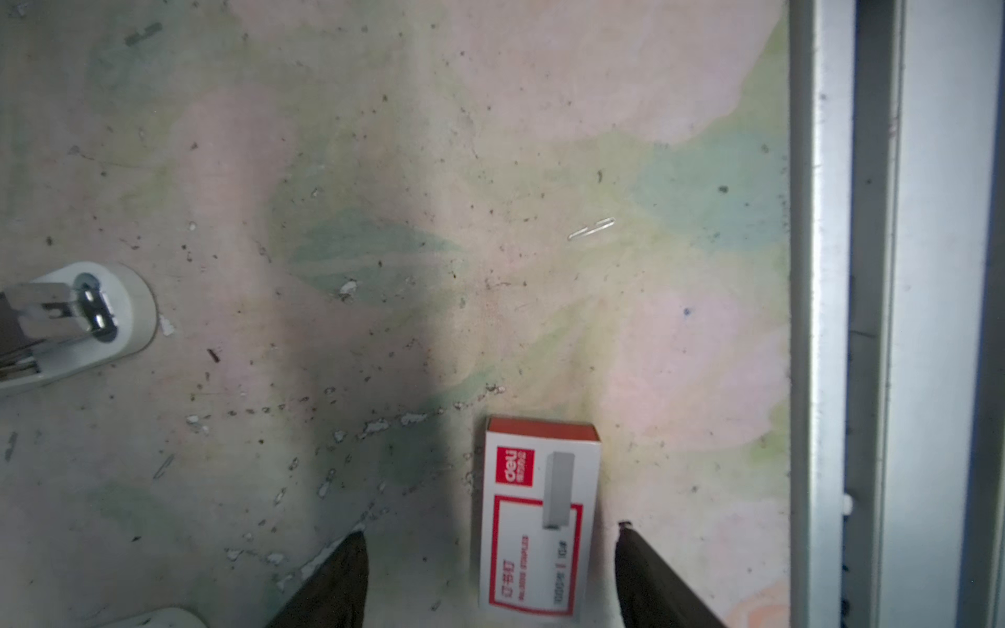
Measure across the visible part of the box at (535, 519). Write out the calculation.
True span ≈ 3.0 cm
Edge pixels: (482, 515), (592, 524)
Apparent span = √((592 - 482)² + (524 - 515)²) = 110 px
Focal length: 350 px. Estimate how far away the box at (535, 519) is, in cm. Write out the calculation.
Distance from the camera = focal length × true span / apparent span = 350 × 3.0 / 110 = 9.5 cm
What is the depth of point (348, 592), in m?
0.079
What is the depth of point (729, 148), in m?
0.088
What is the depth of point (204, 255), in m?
0.108
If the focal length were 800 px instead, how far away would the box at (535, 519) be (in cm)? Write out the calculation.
Distance from the camera = focal length × true span / apparent span = 800 × 3.0 / 110 = 21.8 cm
